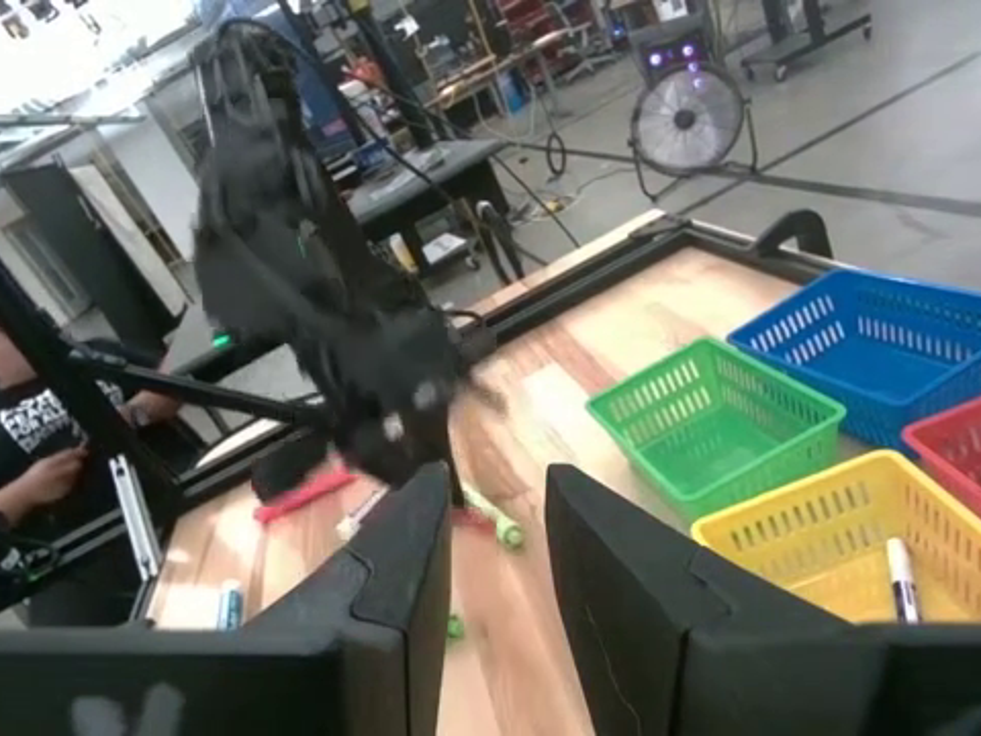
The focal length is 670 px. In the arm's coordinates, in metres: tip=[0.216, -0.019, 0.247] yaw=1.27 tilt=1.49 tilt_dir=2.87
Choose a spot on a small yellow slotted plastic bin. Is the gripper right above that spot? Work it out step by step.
Small yellow slotted plastic bin: at (806, 534)
Spot straight below the gripper: below the image
Offset right in the image: about 0.112 m
Offset up in the image: about 0.200 m
Image right, in the arm's axes = (cos(yaw), sin(yaw)) = (cos(1.27), sin(1.27)) = (0.296, 0.955)
Image up, in the arm's axes = (-sin(yaw), cos(yaw)) = (-0.955, 0.296)
Move = offset right * image right + offset up * image up = 0.112 * (0.296, 0.955) + 0.200 * (-0.955, 0.296) = (-0.158, 0.166) m
New position = tip + move = (0.216, -0.019) + (-0.158, 0.166) = (0.058, 0.147) m
Length of the move = sqrt((-0.158)^2 + 0.166^2) = 0.229 m
Lined up (within 0.02 m)? 0.229 >= 0.02, so no
